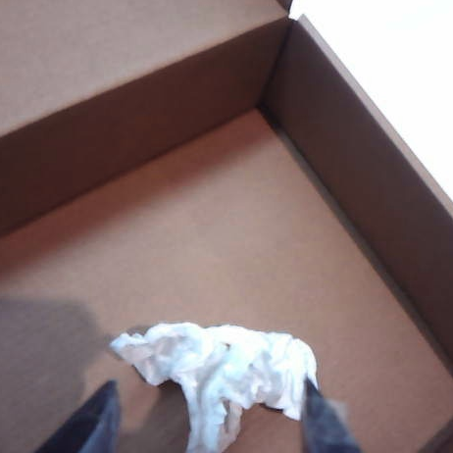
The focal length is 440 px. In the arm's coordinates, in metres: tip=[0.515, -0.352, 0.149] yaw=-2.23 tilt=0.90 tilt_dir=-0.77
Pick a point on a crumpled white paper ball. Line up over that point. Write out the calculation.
Crumpled white paper ball: pixel (220, 367)
Going straight down, the gripper lands at: (199, 398)
Offset right in the image: about 0.007 m
Offset up in the image: about 0.011 m
Image right, in the arm's axes = (cos(yaw), sin(yaw)) = (cos(-2.23), sin(-2.23)) = (-0.612, -0.790)
Image up, in the arm's axes = (-sin(yaw), cos(yaw)) = (0.790, -0.612)
Move = offset right * image right + offset up * image up = 0.007 * (-0.612, -0.790) + 0.011 * (0.790, -0.612) = (0.004, -0.012) m
New position = tip + move = (0.515, -0.352) + (0.004, -0.012) = (0.519, -0.364) m
Length of the move = sqrt(0.004^2 + (-0.012)^2) = 0.013 m
Lined up to begin with (within 0.02 m)? 0.013 < 0.02, so yes
